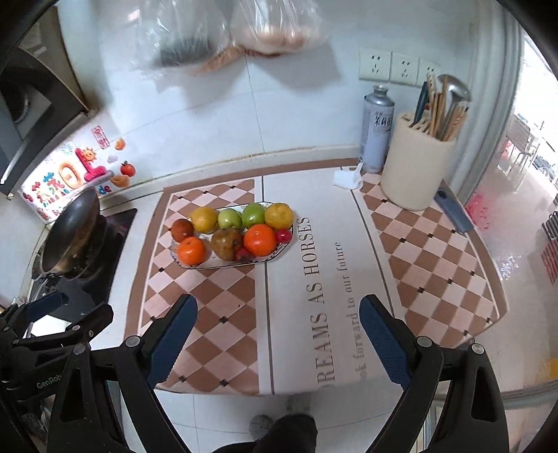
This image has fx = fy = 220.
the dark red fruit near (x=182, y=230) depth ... 17 inches
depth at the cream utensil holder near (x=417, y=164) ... 14 inches
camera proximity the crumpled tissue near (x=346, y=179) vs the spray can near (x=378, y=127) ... the spray can
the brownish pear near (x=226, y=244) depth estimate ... 15 inches
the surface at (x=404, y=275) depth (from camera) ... 15 inches
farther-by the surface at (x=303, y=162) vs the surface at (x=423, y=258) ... 9 inches
